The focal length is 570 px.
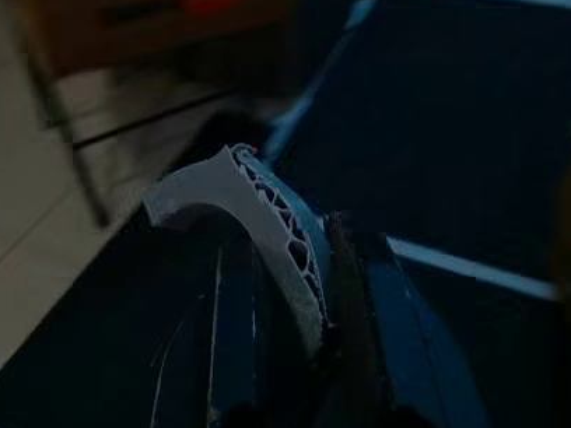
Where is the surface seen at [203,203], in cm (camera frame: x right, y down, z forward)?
(-1.6, -0.2, 11.1)

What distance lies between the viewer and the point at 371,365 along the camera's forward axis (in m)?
0.073

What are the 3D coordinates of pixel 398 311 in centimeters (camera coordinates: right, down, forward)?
(1.5, 1.3, 7.8)

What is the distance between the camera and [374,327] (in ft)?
0.247

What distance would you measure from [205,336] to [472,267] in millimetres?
1024

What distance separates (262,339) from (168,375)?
0.013 meters

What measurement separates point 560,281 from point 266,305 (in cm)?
99.7

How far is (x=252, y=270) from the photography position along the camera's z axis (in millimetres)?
85

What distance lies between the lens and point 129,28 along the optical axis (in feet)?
2.824

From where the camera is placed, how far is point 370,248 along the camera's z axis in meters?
0.088

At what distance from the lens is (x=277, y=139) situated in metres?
1.315

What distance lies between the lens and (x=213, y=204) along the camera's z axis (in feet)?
0.353

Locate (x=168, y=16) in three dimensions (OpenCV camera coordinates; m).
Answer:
(-0.187, -0.317, 0.876)

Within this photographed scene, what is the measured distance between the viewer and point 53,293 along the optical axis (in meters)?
1.027

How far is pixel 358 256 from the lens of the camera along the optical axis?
8.5 centimetres

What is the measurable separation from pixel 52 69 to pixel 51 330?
442mm

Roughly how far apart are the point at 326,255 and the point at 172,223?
4.5 cm
